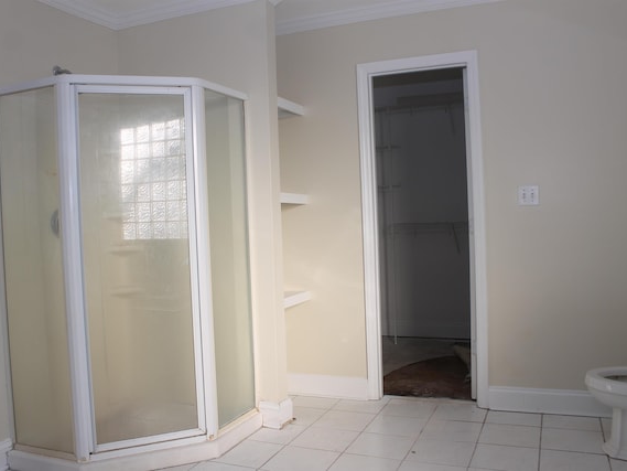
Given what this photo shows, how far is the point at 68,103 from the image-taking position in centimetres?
256

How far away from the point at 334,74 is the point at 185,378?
79.1 inches

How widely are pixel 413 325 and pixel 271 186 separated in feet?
8.76

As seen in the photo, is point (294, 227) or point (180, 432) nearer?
point (180, 432)

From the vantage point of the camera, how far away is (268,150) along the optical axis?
3154 millimetres

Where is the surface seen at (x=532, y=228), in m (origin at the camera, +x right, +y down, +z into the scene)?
(1.20, -0.04, 3.22)

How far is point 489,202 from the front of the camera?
3286 mm

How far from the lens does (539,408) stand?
3.24 meters

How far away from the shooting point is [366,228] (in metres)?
3.57

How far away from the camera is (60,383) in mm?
2669

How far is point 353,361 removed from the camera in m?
3.64

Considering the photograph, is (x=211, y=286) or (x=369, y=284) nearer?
(x=211, y=286)

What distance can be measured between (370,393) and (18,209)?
2.22 meters

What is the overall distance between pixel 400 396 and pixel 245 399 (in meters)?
1.04

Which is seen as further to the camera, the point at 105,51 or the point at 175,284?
the point at 105,51

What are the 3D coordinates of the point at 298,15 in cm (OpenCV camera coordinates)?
(-9, -134, 357)

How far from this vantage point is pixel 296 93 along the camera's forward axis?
3719 mm

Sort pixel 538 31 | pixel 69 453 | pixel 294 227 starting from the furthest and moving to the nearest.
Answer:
pixel 294 227 > pixel 538 31 > pixel 69 453

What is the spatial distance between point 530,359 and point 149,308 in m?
2.07

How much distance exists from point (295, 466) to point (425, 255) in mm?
2958

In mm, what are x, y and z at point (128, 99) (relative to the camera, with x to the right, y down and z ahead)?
(-846, -619, 2677)

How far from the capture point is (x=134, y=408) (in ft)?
9.02

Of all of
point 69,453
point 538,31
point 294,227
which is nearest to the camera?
point 69,453
